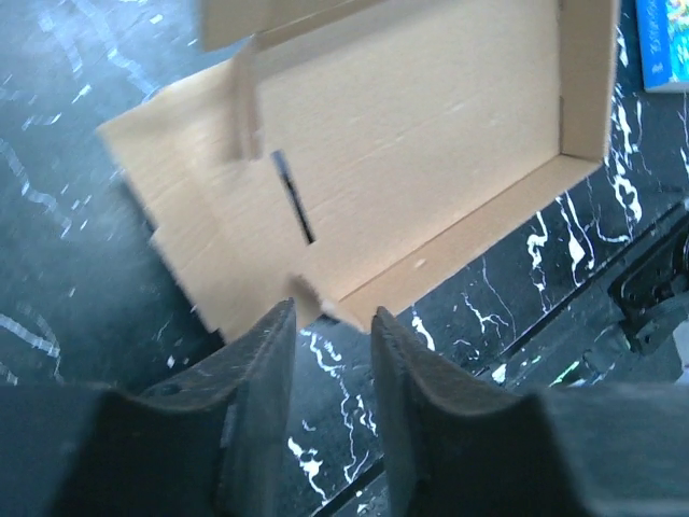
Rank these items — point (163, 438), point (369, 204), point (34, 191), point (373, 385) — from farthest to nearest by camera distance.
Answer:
point (373, 385) > point (369, 204) > point (34, 191) > point (163, 438)

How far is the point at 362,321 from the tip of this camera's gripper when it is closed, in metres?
0.070

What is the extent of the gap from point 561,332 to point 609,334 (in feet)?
0.185

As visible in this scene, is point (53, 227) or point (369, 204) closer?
point (53, 227)

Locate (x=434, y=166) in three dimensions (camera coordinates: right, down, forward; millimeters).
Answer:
(54, -52, 233)

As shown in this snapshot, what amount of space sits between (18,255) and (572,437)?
20.8 centimetres

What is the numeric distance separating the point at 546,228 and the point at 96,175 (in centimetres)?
28.1

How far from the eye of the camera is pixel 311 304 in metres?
0.219

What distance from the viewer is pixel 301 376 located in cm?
22.5

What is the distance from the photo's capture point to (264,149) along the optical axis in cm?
18.2

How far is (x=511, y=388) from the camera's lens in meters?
0.290

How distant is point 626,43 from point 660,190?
0.124 metres

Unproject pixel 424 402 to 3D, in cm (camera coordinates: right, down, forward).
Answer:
(1.4, 2.2, 6.7)

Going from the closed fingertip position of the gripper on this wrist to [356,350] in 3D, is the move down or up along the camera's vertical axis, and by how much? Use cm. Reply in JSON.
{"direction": "down", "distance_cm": 3.1}

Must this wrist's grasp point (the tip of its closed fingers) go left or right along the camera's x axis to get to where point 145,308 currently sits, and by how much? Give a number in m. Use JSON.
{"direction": "left", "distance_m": 0.086}

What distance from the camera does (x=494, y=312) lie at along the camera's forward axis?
280 mm

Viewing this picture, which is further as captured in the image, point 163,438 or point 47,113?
point 47,113

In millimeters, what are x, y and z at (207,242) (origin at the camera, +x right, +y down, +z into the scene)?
(-52, -7, 170)

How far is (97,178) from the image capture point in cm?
18.6

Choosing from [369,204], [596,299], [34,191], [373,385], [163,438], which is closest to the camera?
[163,438]

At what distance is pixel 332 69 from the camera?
18.7cm

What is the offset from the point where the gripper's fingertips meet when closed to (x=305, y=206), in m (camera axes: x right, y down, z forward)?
(-0.013, -0.045, 0.052)

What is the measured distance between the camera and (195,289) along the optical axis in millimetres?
163

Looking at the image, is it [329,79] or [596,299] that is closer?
[329,79]

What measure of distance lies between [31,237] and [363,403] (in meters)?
0.181

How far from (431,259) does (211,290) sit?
12.4cm

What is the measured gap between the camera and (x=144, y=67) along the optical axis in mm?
193
